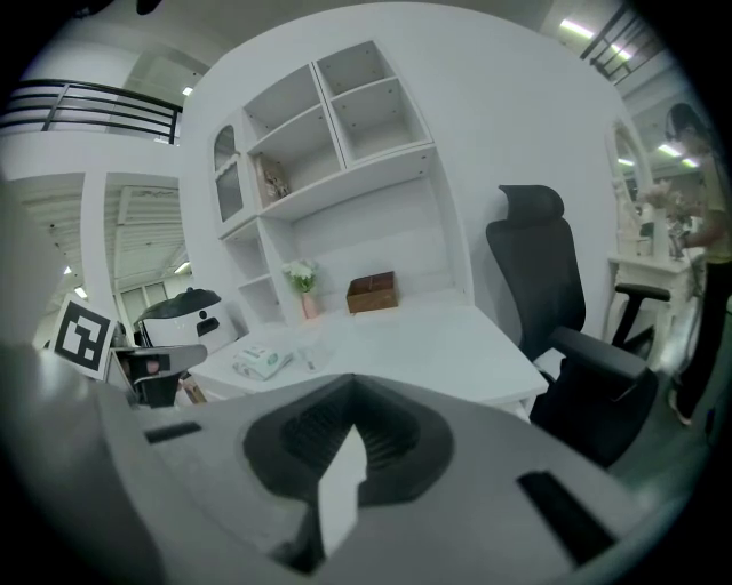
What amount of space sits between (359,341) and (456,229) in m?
0.439

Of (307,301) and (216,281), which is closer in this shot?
(307,301)

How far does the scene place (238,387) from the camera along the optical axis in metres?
0.343

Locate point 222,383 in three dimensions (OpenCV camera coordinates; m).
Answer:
(-0.389, 0.255, 0.371)

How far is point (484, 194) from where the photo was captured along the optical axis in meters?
0.577

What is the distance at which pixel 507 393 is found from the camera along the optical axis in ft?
0.591

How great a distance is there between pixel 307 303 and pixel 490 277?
2.755 ft

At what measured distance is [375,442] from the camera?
0.081 metres

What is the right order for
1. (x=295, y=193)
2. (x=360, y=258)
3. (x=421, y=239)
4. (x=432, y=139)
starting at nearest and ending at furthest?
(x=432, y=139) < (x=295, y=193) < (x=421, y=239) < (x=360, y=258)

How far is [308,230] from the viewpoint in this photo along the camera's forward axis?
2.650ft

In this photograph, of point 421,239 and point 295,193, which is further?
point 421,239

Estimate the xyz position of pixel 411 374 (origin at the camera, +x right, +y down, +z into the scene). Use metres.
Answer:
(0.089, 0.149, 0.290)

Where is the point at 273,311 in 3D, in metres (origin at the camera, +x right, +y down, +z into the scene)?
(-0.509, 0.111, 0.935)

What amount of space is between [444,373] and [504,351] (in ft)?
0.421

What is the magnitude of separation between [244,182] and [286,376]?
0.751 m

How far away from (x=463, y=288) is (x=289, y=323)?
68.9cm

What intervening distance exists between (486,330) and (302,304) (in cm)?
72.5

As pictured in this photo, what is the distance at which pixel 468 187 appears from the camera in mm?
587

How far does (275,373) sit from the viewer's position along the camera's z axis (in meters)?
0.375

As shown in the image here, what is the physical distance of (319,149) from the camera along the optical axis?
0.679 meters

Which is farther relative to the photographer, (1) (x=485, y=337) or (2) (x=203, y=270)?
(2) (x=203, y=270)

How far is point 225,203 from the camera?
620mm

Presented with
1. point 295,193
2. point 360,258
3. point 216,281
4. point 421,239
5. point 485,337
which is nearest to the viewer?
point 485,337
